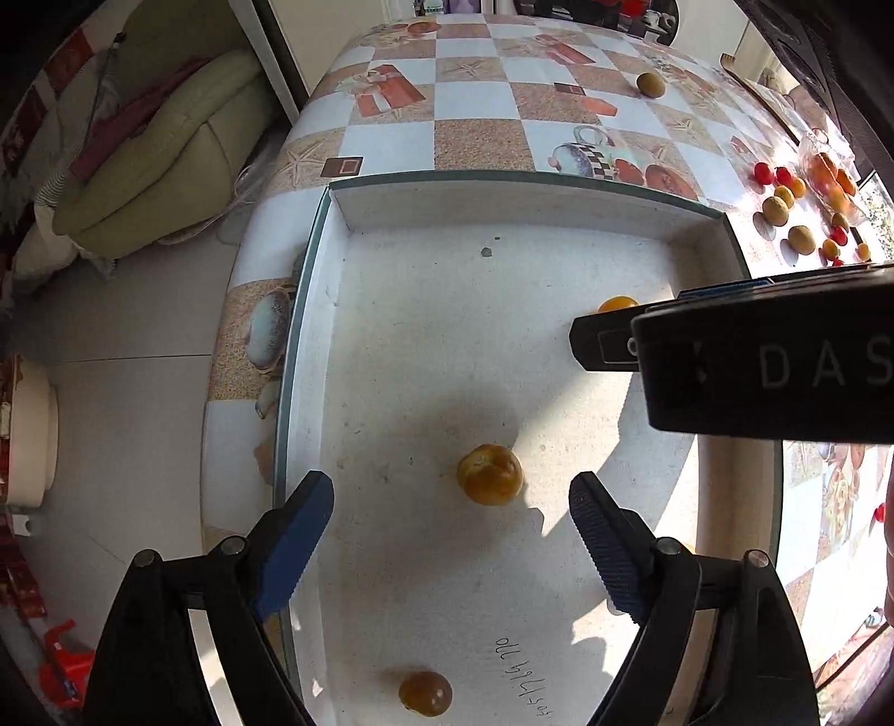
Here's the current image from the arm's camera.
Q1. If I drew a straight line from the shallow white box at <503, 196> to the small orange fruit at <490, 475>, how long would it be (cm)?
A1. approximately 12.5 cm

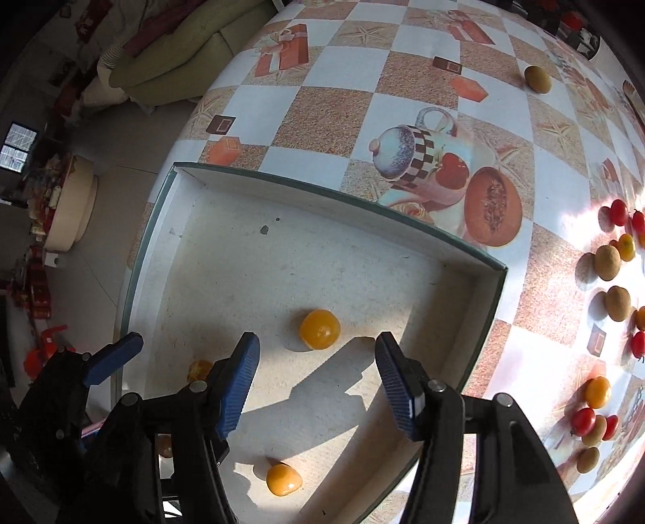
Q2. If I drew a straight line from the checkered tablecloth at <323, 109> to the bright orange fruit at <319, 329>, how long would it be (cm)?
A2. approximately 15.4 cm

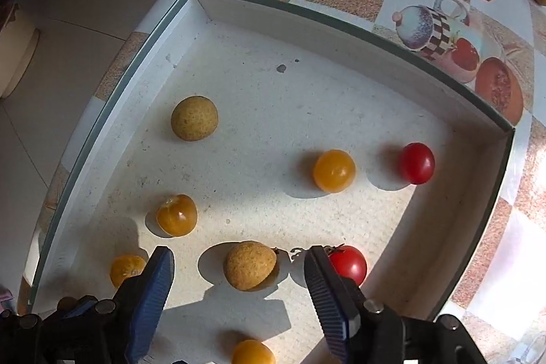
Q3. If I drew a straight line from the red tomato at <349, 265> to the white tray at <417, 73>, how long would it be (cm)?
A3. approximately 9.8 cm

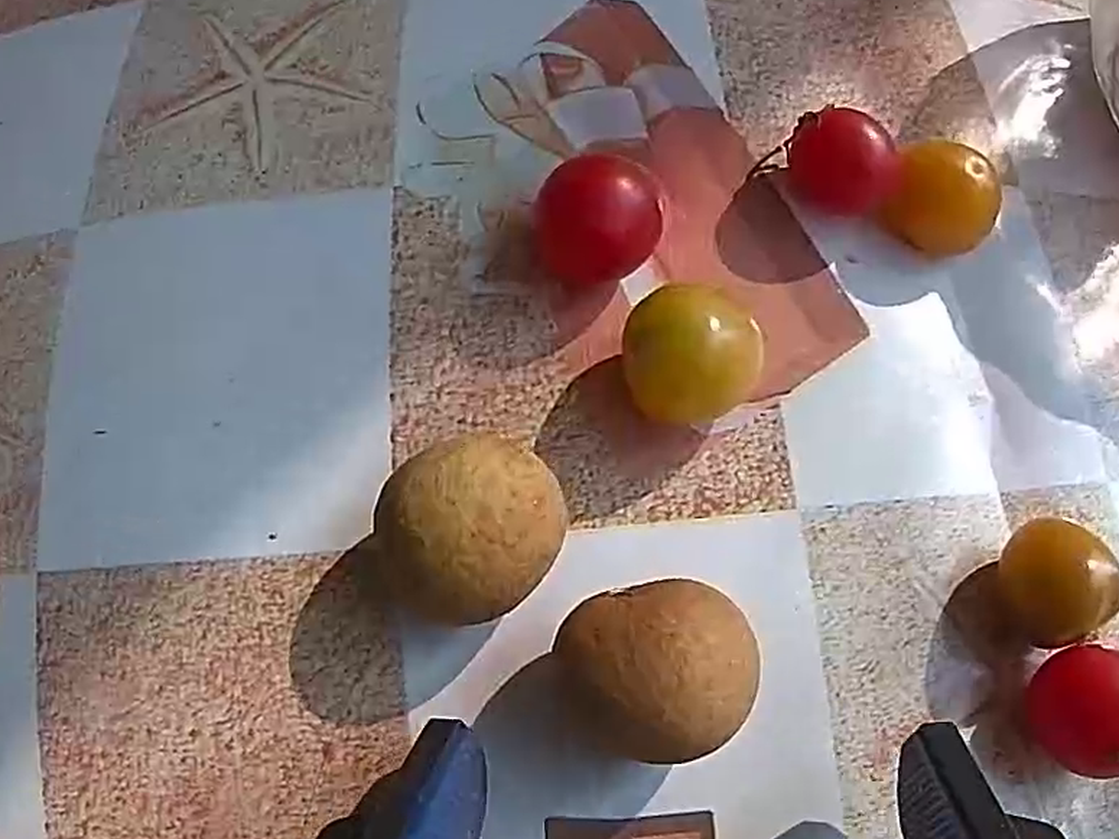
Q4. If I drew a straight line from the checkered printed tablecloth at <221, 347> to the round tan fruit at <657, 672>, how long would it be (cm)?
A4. approximately 9.1 cm

